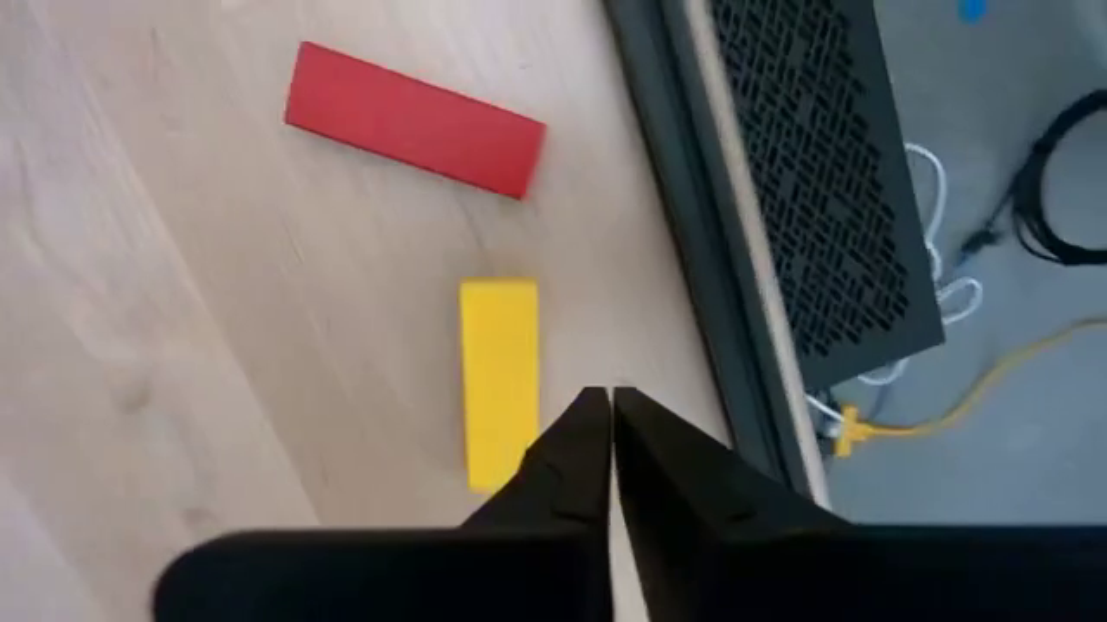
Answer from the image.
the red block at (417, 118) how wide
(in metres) 0.025
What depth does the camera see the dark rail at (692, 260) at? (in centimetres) 18.7
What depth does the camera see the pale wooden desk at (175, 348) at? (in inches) 7.7
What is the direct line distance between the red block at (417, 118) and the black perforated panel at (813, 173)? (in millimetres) 405
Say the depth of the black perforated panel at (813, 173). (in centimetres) 47.4
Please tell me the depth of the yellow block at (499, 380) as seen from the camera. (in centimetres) 19.2
